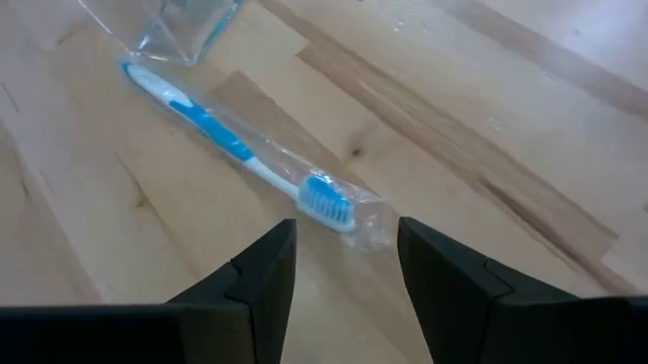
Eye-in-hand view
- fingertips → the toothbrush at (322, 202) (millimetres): 47
